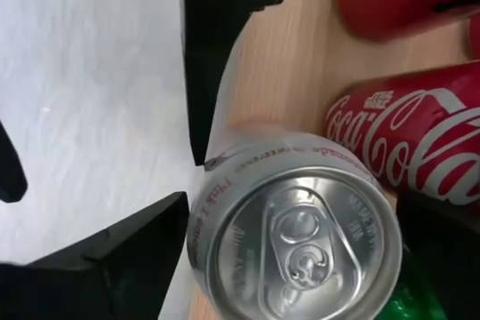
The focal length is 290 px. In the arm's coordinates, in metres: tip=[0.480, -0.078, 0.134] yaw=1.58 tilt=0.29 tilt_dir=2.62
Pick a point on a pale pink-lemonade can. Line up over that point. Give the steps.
Pale pink-lemonade can: pixel (292, 233)
Where the gripper would land: (292, 210)
Error right in the image ~ -0.006 m
Error up in the image ~ 0.000 m
Image right, in the arm's axes = (cos(yaw), sin(yaw)) = (cos(1.58), sin(1.58)) = (-0.009, 1.000)
Image up, in the arm's axes = (-sin(yaw), cos(yaw)) = (-1.000, -0.009)
Move = error right * image right + error up * image up = -0.006 * (-0.009, 1.000) + 0.000 * (-1.000, -0.009) = (0.000, -0.006) m
New position = tip + move = (0.480, -0.078) + (0.000, -0.006) = (0.480, -0.084) m
Distance to move = sqrt(0.000**2 + (-0.006)**2) = 0.006 m
Lined up before moving (within 0.02 m)? 0.006 < 0.02, so yes
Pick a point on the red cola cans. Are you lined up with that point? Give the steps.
Red cola cans: pixel (425, 125)
Where the gripper would land: (292, 210)
Error right in the image ~ 0.043 m
Error up in the image ~ 0.032 m
Image right, in the arm's axes = (cos(yaw), sin(yaw)) = (cos(1.58), sin(1.58)) = (-0.009, 1.000)
Image up, in the arm's axes = (-sin(yaw), cos(yaw)) = (-1.000, -0.009)
Move = error right * image right + error up * image up = 0.043 * (-0.009, 1.000) + 0.032 * (-1.000, -0.009) = (-0.032, 0.043) m
New position = tip + move = (0.480, -0.078) + (-0.032, 0.043) = (0.448, -0.035) m
Distance to move = sqrt((-0.032)**2 + 0.043**2) = 0.054 m
Lined up (within 0.02 m)? 0.054 >= 0.02, so no
